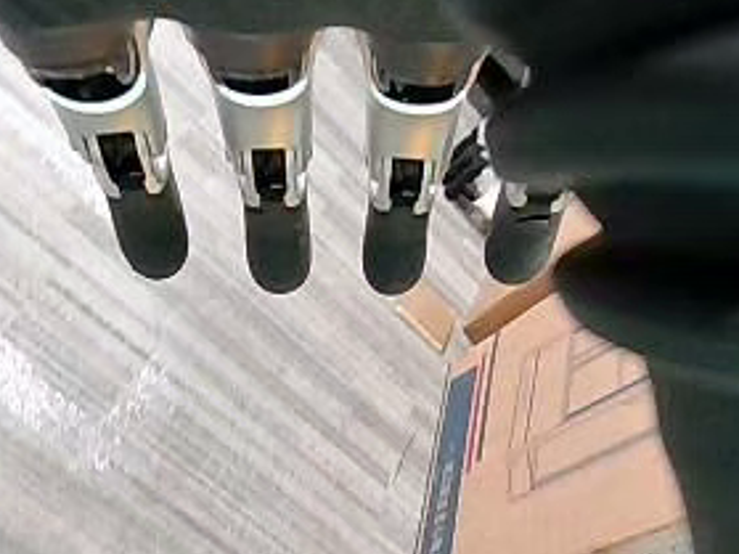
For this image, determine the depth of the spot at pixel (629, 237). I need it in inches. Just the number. 2.6
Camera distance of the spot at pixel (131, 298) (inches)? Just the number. 34.9
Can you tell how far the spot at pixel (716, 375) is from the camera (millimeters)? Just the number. 57
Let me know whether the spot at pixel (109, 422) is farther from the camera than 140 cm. no
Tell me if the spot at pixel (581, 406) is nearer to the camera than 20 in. no
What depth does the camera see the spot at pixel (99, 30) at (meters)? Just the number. 0.099
